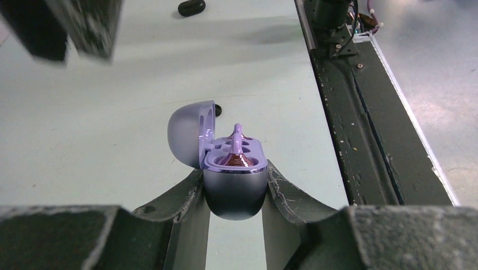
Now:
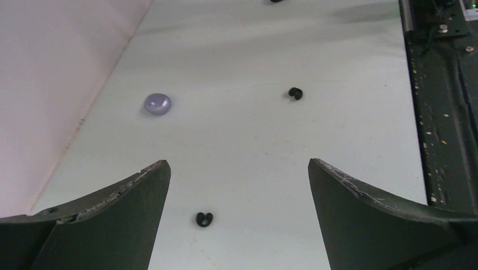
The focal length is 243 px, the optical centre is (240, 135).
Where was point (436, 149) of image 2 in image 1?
[350, 156]
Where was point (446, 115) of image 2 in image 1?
[352, 123]
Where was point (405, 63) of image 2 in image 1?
[313, 78]
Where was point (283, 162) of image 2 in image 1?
hidden
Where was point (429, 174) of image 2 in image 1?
[348, 181]
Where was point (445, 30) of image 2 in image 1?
[340, 49]
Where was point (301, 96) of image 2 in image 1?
[221, 112]
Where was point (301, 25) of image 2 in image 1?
[214, 40]
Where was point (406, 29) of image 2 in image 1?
[310, 47]
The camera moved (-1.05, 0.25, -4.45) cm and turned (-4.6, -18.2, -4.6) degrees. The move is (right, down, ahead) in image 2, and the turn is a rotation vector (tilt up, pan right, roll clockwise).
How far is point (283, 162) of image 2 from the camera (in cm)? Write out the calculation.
Match in image 1: hidden, so can't triangulate
Depth by eye ≈ 38.8 cm
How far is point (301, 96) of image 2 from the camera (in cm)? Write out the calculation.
Match in image 1: (221, 112)
Lens distortion: small
Without the rotation = (221, 112) rotated by (4.6, 18.2, 4.6) degrees = (302, 93)
Parallax in y = 93 - 96 = -3 px, too small to triangulate
Depth by eye ≈ 43.9 cm
